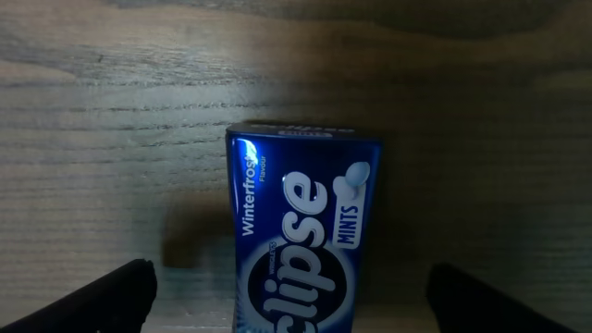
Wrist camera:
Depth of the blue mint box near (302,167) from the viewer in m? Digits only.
0.07
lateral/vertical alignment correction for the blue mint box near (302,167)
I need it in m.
right by 0.00 and up by 0.04
